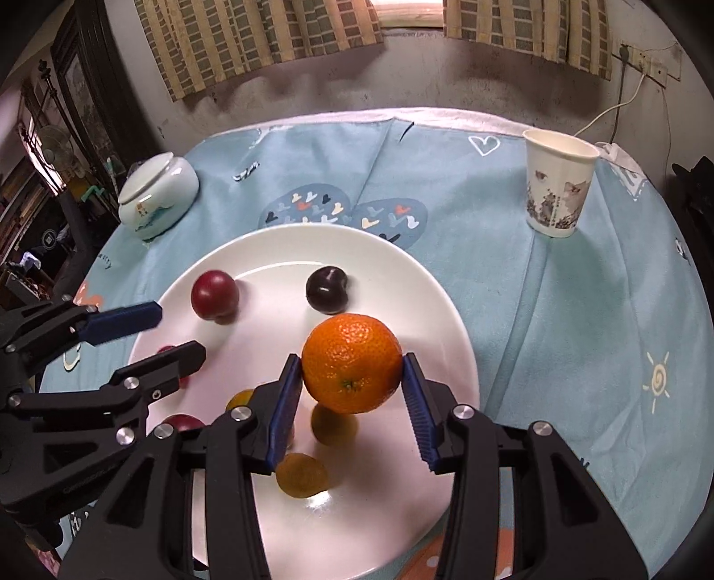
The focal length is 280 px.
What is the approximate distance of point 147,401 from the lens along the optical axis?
85 millimetres

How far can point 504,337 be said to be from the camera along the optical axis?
16.1cm

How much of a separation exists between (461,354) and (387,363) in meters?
0.051

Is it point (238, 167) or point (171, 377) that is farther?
point (238, 167)

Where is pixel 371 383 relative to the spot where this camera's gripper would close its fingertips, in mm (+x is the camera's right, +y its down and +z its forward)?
(6, 0, -25)

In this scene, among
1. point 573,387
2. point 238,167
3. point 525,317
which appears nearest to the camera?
point 573,387

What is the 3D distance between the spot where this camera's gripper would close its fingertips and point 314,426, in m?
0.055

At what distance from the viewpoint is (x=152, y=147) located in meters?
1.056

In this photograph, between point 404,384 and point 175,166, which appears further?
point 175,166

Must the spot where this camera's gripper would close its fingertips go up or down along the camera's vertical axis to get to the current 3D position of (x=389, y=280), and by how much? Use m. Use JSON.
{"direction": "up", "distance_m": 0.043}

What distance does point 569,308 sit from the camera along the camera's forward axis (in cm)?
15.7

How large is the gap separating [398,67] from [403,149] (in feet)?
2.005

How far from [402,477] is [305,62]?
1.036 metres

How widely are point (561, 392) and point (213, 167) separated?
52.1cm

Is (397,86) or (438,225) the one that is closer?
(438,225)

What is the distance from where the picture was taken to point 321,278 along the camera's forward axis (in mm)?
184

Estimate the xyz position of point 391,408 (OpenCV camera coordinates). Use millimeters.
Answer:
(22, 68, 148)

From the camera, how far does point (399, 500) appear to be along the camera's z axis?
0.363 feet

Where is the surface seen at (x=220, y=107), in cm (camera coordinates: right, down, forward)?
(-56.1, -77.8, 86.6)

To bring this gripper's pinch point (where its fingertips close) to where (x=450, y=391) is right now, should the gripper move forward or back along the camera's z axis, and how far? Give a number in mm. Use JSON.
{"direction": "back", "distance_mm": 37}

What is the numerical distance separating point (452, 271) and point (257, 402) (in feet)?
0.538

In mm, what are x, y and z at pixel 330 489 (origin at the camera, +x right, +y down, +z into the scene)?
(-13, 113, 127)

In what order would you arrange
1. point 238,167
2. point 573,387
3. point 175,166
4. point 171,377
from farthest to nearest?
point 238,167
point 175,166
point 573,387
point 171,377

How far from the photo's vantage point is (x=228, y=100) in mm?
831

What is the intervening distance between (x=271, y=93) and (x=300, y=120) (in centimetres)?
60.6

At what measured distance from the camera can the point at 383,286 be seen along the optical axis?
18.3 cm

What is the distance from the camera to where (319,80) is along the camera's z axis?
720 mm
